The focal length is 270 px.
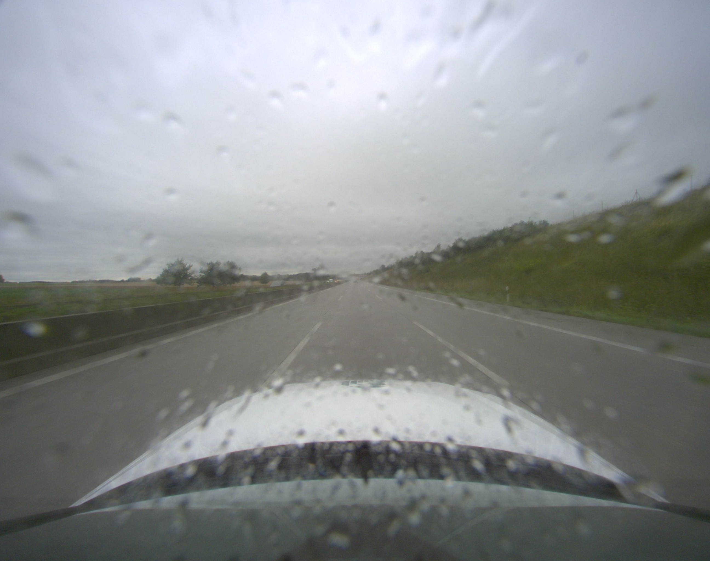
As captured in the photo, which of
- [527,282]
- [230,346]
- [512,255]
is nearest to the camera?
[230,346]

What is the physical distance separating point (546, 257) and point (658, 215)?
7870mm

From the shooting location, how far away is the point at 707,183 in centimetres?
2102

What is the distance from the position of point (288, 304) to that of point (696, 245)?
73.8ft

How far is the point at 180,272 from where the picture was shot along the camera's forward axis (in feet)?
185

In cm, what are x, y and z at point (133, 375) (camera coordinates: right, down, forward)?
(-371, 157, 436)

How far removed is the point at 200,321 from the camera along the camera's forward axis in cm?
975

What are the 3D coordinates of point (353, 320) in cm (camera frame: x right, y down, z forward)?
(-24, 158, 1020)

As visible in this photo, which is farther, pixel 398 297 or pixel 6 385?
pixel 398 297

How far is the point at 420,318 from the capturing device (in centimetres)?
1048

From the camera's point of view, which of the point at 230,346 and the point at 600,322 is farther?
the point at 600,322

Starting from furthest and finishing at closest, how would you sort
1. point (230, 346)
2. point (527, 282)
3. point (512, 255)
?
point (512, 255)
point (527, 282)
point (230, 346)

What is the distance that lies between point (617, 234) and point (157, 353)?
3029 centimetres

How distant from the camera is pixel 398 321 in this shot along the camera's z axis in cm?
982

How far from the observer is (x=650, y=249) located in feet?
53.0

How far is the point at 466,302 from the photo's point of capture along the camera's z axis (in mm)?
17631

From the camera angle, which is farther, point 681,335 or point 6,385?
point 681,335

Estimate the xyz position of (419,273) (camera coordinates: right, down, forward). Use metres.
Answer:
(15.86, -1.43, 70.81)

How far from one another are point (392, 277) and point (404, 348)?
6011 centimetres

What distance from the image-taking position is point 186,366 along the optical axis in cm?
492

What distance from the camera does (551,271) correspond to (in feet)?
70.5

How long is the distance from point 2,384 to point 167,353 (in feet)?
7.12

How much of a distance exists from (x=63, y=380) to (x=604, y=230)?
34812 mm
